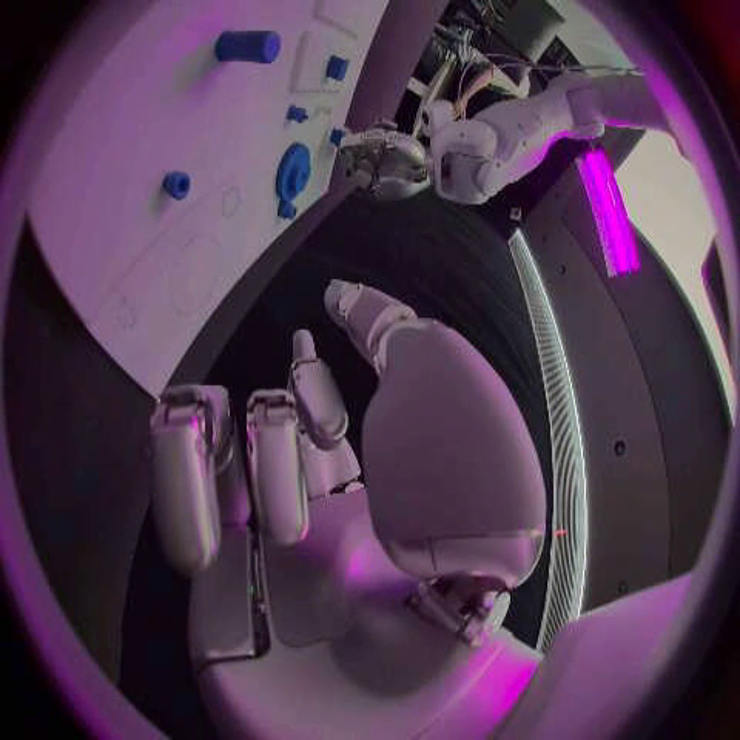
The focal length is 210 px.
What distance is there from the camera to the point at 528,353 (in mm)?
1289

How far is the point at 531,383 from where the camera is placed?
115.9 centimetres

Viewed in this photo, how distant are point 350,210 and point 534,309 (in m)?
1.801

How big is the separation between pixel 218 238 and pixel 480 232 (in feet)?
8.257

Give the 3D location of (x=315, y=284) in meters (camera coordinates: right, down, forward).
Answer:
(-0.183, -0.264, 0.767)

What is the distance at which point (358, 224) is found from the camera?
1.022 m

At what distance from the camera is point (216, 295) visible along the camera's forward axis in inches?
7.23

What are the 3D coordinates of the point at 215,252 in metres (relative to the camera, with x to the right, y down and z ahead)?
(-0.136, -0.088, 0.153)

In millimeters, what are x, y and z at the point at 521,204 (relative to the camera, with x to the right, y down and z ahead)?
(2245, -1885, 2091)

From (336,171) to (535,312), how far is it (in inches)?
81.07

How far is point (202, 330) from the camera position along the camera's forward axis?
0.622ft

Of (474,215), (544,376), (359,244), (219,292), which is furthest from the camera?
(474,215)

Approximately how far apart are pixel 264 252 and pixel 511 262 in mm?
2733

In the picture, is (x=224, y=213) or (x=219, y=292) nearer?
(x=224, y=213)

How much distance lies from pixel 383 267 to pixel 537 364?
1.357m

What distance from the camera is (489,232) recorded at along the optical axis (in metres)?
2.102

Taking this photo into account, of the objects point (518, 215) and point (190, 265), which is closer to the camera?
point (190, 265)

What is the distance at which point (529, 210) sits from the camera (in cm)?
207.0

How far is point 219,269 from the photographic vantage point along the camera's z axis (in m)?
0.171

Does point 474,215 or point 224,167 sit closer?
point 224,167

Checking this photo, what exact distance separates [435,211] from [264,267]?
1784 millimetres

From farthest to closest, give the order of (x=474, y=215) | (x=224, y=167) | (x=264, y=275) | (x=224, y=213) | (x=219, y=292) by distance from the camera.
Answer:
(x=474, y=215) > (x=264, y=275) > (x=219, y=292) > (x=224, y=213) > (x=224, y=167)

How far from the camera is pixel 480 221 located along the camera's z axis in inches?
82.98
